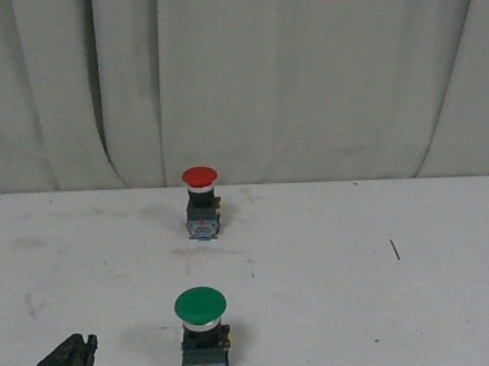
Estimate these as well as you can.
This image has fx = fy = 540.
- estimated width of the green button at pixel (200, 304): 0.037 m
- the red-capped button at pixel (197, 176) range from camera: 0.581 m
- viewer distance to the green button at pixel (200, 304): 0.399 m
